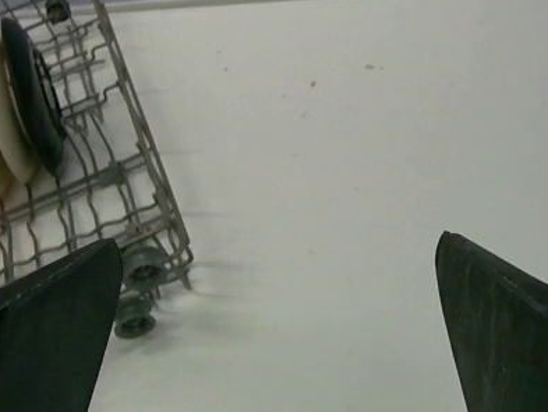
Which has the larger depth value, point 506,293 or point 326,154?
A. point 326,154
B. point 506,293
A
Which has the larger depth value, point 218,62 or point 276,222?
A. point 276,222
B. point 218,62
B
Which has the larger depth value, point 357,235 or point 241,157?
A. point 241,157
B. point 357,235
A
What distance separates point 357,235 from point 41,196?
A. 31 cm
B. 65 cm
A
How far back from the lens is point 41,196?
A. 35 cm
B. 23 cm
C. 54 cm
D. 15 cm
C
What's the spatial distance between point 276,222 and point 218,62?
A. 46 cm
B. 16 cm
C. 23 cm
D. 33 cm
C
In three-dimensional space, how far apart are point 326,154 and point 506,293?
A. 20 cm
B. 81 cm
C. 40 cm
C
